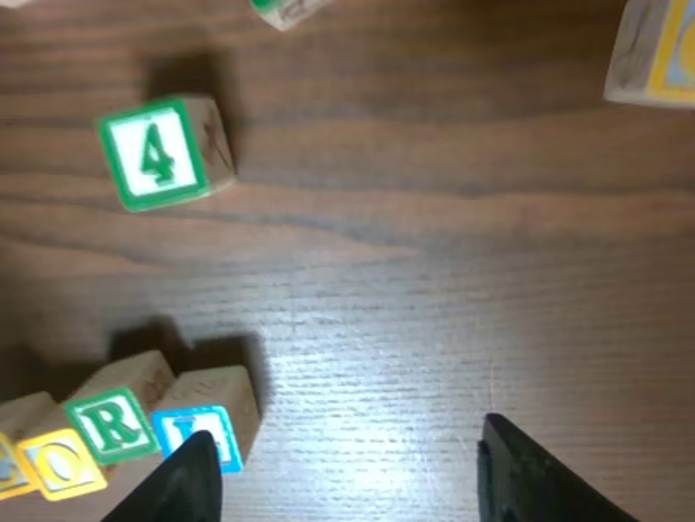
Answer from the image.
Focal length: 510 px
In photo terms, if a rope tied to the separate green-bordered cube seen at (106,416) is pulled rightwards, does the separate green-bordered cube seen at (106,416) move toward the centre or away from the centre?
Answer: Toward the centre
For the separate green-bordered cube seen at (106,416) to be kept by the crop, which half of the frame should be trimmed off, left or right?
Answer: Right
